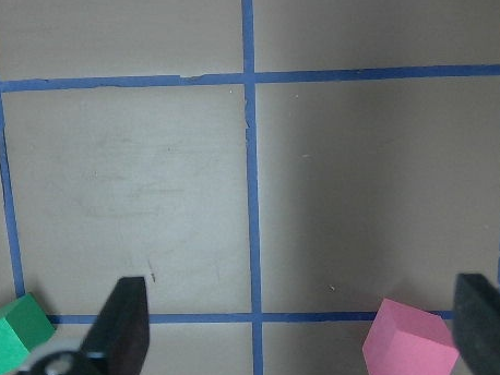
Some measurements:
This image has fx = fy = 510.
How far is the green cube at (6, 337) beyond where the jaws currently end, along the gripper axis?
10.7 in

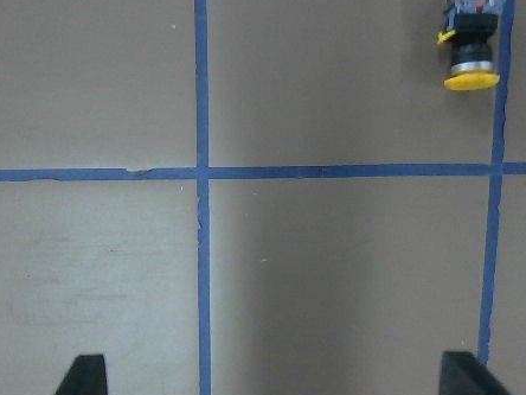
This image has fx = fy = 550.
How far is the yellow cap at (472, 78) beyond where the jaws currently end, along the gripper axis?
11.1 in

